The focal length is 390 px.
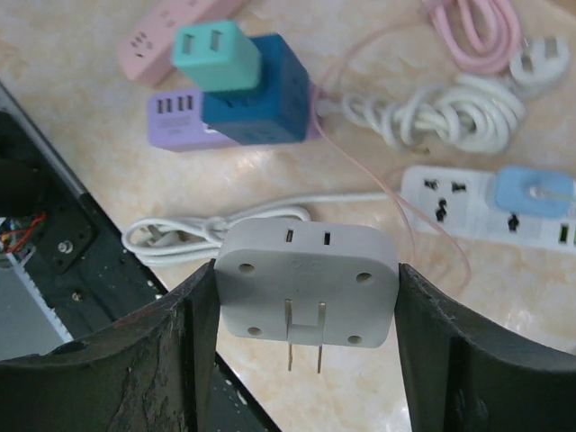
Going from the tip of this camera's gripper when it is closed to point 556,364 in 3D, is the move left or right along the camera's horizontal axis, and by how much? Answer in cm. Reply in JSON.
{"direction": "right", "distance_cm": 3.2}

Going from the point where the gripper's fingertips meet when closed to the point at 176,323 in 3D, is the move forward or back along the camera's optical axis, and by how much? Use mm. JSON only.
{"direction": "back", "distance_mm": 54}

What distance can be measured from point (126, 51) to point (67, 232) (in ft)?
0.650

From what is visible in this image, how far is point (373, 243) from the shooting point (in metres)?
0.128

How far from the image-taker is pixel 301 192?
0.347m

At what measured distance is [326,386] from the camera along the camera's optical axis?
1.107 ft

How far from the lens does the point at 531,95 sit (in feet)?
0.918

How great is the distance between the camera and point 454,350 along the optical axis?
0.261 feet

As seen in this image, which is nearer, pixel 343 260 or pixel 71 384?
pixel 71 384

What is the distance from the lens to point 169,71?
39.1 cm

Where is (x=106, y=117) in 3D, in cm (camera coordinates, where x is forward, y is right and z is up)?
(42.8, -19.1, 10.4)

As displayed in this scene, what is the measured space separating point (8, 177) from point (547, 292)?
497mm

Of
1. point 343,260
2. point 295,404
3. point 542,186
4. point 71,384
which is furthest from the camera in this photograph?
point 295,404

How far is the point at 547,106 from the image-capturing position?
277 mm

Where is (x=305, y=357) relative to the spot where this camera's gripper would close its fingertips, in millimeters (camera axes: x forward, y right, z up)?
(196, 7, -104)

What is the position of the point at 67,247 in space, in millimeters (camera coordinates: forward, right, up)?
(427, -230, -33)

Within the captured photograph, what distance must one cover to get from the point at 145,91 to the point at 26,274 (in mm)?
249

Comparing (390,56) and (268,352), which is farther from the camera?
(268,352)

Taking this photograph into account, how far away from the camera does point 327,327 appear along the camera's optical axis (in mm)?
148

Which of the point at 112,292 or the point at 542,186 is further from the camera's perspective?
the point at 112,292

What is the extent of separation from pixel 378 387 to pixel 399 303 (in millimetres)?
225

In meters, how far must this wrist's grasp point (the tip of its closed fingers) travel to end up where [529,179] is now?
0.156

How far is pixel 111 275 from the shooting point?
0.419 m

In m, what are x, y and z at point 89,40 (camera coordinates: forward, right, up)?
(0.437, -0.213, 0.189)

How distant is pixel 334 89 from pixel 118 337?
29.7 centimetres

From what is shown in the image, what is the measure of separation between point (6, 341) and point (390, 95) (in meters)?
0.498

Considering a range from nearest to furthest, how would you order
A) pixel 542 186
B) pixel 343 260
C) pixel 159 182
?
pixel 343 260 < pixel 542 186 < pixel 159 182
